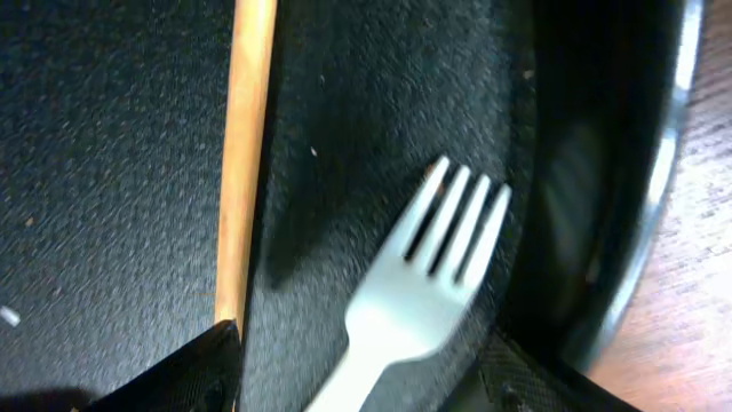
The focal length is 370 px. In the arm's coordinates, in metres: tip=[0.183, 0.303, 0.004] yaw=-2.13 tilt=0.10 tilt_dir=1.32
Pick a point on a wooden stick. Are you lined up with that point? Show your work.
Wooden stick: at (244, 160)
Spot straight below the gripper: (362, 334)
Offset right in the image ~ -0.029 m
Offset up in the image ~ 0.044 m
Image right, in the arm's axes = (cos(yaw), sin(yaw)) = (cos(-2.13), sin(-2.13)) = (-0.531, -0.848)
Image up, in the arm's axes = (-sin(yaw), cos(yaw)) = (0.848, -0.531)
Move = offset right * image right + offset up * image up = -0.029 * (-0.531, -0.848) + 0.044 * (0.848, -0.531) = (0.053, 0.001) m
Goal = tip + move = (0.183, 0.303) + (0.053, 0.001) = (0.236, 0.304) m
Distance to move = sqrt(0.053**2 + 0.001**2) = 0.053 m
Lined up (within 0.02 m)? 0.053 >= 0.02, so no
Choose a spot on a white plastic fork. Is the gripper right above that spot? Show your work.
White plastic fork: at (428, 258)
Spot straight below the gripper: (362, 334)
Offset right in the image ~ 0.015 m
Offset up in the image ~ 0.021 m
Image right, in the arm's axes = (cos(yaw), sin(yaw)) = (cos(-2.13), sin(-2.13)) = (-0.531, -0.848)
Image up, in the arm's axes = (-sin(yaw), cos(yaw)) = (0.848, -0.531)
Move = offset right * image right + offset up * image up = 0.015 * (-0.531, -0.848) + 0.021 * (0.848, -0.531) = (0.010, -0.024) m
Goal = tip + move = (0.183, 0.303) + (0.010, -0.024) = (0.193, 0.279) m
Distance to move = sqrt(0.010**2 + (-0.024)**2) = 0.026 m
Lined up (within 0.02 m)? 0.026 >= 0.02, so no
